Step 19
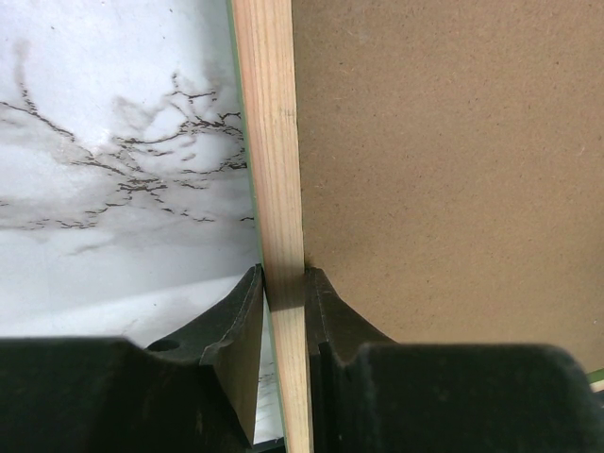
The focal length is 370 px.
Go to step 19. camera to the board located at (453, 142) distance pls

In camera coordinates, the board located at (453, 142) has a depth of 0.146 meters.

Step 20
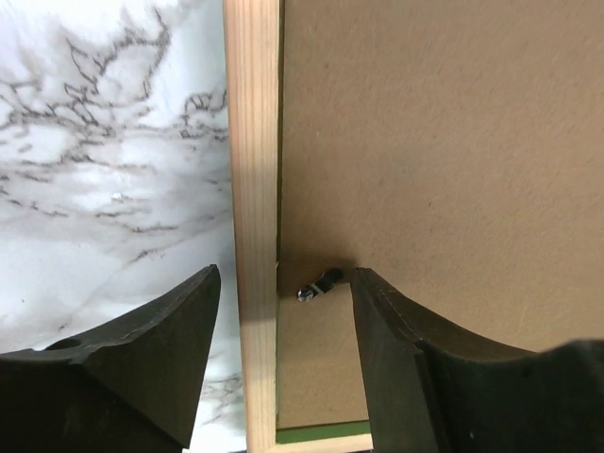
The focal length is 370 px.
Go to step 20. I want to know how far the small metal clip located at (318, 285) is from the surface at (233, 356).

Measured in 3D, the distance from the small metal clip located at (318, 285) to the surface at (233, 356) is 0.060 meters.

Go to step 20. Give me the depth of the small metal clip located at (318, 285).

Relative to the camera, the small metal clip located at (318, 285) sits at a depth of 0.164 meters.

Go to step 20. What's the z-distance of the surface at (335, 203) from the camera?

The z-distance from the camera to the surface at (335, 203) is 0.151 meters.

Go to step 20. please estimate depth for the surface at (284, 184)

The distance from the camera to the surface at (284, 184) comes out to 0.143 meters.

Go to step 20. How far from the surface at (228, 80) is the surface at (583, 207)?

The vector from the surface at (583, 207) to the surface at (228, 80) has a length of 0.168 meters.

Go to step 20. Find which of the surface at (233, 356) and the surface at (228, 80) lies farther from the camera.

Of the surface at (233, 356) and the surface at (228, 80), the one with the larger depth is the surface at (233, 356).

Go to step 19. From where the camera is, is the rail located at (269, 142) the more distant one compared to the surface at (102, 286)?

No.

